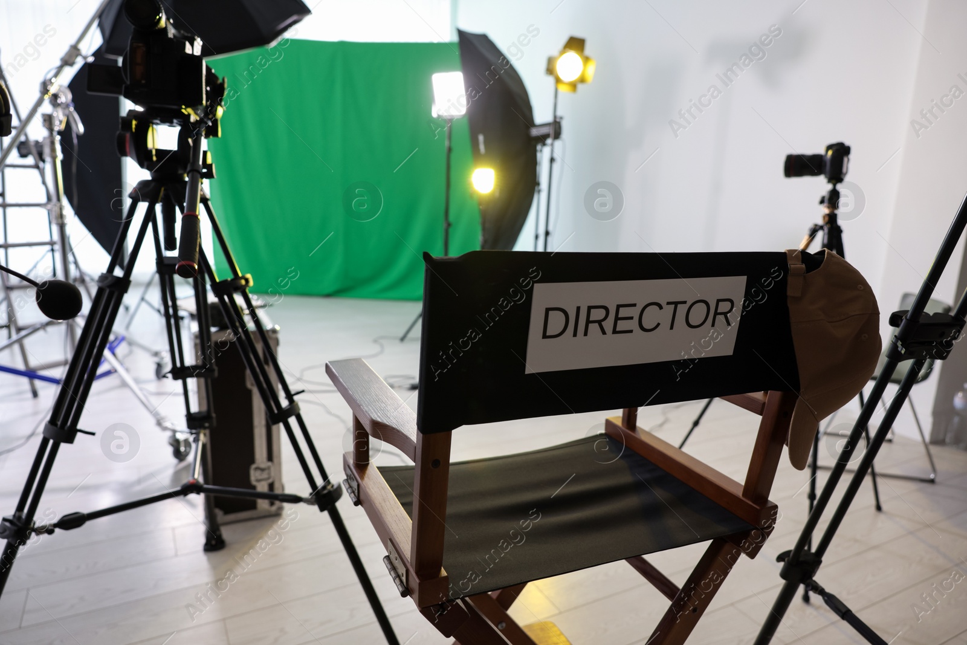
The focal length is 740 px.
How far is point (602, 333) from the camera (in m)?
0.930
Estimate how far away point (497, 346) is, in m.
0.901
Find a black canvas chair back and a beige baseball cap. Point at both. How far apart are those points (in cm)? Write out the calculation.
Black canvas chair back: pixel (598, 333), depth ≈ 92.8 cm
Beige baseball cap: pixel (829, 341), depth ≈ 101.8 cm
Gap in the image plane ≈ 33.4 cm
Depth gap = 101.8 − 92.8 = 9.0 cm
Straight-line distance = √(gap in the image plane² + depth gap²) = √(33.4² + 9.0²) = 34.6 cm
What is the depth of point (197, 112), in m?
1.181
